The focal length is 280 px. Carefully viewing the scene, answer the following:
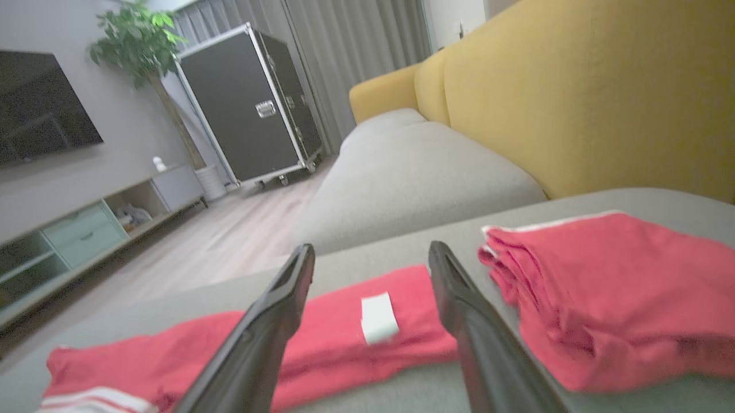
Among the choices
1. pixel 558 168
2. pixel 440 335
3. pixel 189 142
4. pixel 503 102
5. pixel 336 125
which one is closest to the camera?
pixel 440 335

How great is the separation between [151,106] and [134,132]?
43.8cm

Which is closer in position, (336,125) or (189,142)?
(189,142)

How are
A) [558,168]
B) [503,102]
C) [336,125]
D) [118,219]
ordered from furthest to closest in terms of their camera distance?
1. [336,125]
2. [118,219]
3. [503,102]
4. [558,168]

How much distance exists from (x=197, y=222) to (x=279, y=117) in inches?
46.06

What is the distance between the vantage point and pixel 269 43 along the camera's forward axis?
2434 mm

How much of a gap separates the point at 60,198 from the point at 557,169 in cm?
286.5

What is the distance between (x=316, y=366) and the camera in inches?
8.61

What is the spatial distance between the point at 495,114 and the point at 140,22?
10.964 ft

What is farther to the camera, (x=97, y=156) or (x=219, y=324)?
(x=97, y=156)

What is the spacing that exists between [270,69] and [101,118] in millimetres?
1504

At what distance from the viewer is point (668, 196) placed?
1.104ft

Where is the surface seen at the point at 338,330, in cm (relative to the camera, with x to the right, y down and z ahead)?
(-2.4, 8.4, 23.2)

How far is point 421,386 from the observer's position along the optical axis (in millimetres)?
193

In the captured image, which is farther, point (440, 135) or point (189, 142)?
point (189, 142)

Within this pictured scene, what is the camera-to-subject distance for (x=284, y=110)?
2.411 meters

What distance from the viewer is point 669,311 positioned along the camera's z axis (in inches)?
6.07

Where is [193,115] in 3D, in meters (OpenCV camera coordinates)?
(-2.063, -1.355, 3.308)

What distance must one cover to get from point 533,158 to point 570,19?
0.255 m

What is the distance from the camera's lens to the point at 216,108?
2.401 m

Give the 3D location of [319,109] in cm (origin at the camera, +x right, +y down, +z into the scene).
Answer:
(-58.5, -144.6, 341.7)

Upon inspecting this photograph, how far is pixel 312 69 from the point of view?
3231 millimetres

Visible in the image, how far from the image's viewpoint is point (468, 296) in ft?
0.266
